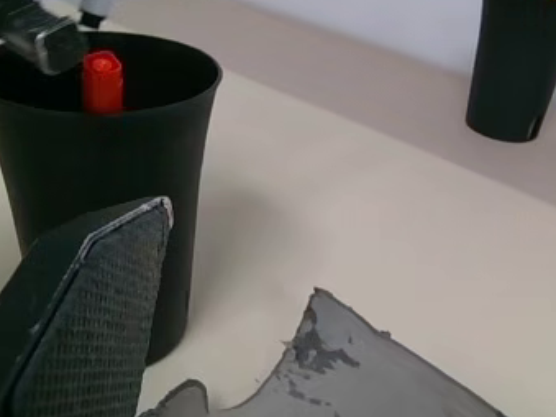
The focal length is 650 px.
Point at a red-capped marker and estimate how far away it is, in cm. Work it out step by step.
Position in the image: (102, 82)
Edge pixels: (82, 82), (123, 82)
Size in the image = 123 - 82 = 41 px
True size ≈ 1.1 cm
Distance = focal length · true size / size in the image = 650 · 1.1 / 41 = 17.4 cm
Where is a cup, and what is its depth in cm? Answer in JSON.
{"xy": [104, 178], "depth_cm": 19.4}
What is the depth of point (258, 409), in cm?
24.0
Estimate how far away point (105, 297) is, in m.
0.077
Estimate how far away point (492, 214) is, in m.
0.394
